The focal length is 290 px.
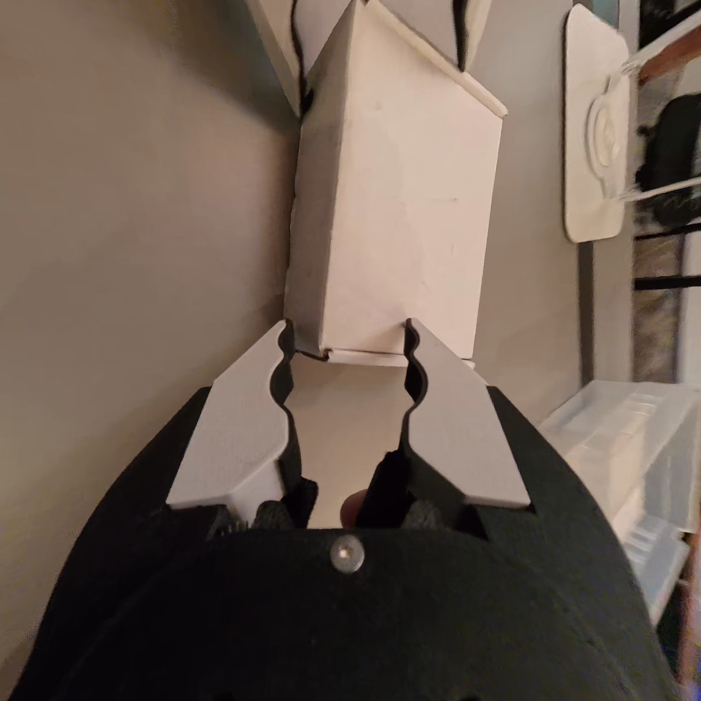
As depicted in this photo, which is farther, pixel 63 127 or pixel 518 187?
pixel 518 187

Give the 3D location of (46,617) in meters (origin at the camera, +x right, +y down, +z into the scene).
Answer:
(-0.047, 0.041, 0.045)

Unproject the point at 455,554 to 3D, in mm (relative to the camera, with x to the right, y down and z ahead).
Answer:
(18, 34, 49)

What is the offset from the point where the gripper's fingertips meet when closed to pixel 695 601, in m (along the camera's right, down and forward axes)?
(1.742, 1.284, 1.332)

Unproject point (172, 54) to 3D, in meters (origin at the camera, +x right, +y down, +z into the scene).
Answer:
(-0.080, -0.132, 0.132)

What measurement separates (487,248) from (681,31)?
30.1cm

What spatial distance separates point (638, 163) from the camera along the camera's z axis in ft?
7.43

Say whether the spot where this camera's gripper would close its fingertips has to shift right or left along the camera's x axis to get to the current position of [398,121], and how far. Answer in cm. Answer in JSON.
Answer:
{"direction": "right", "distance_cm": 2.2}

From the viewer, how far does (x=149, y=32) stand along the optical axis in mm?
127

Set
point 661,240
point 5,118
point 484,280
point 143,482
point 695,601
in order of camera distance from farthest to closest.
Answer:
1. point 661,240
2. point 695,601
3. point 484,280
4. point 5,118
5. point 143,482

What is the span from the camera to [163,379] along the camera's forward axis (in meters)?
0.14

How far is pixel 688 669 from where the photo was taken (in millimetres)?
1599

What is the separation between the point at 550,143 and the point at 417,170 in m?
0.26

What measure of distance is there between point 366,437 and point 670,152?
188.6 cm

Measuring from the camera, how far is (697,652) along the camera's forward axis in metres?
1.67

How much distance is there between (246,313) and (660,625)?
9.511ft

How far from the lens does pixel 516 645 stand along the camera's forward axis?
1.59 inches

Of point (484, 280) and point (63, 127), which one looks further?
point (484, 280)

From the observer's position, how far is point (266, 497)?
6.8 centimetres

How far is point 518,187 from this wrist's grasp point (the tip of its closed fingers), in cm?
24.8

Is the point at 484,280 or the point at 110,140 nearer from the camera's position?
the point at 110,140

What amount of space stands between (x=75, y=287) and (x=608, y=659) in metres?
0.18

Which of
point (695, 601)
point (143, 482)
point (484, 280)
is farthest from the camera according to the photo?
point (695, 601)

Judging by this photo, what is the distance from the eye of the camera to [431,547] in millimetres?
50

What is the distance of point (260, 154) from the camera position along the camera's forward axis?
0.512ft

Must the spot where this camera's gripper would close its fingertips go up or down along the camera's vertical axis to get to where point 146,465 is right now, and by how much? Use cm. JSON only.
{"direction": "down", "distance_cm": 4.1}

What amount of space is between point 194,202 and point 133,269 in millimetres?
43
